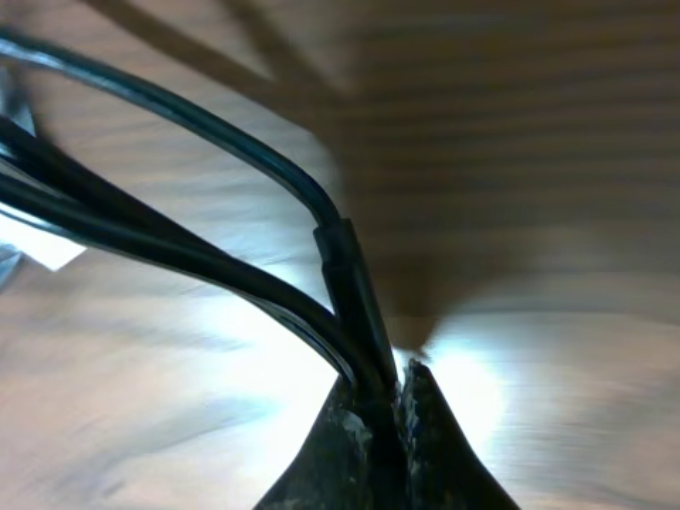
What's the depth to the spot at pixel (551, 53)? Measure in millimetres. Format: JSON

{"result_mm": 79}

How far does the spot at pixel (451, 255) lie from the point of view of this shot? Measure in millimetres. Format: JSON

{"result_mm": 96}

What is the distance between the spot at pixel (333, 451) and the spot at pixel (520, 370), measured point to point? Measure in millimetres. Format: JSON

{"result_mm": 57}

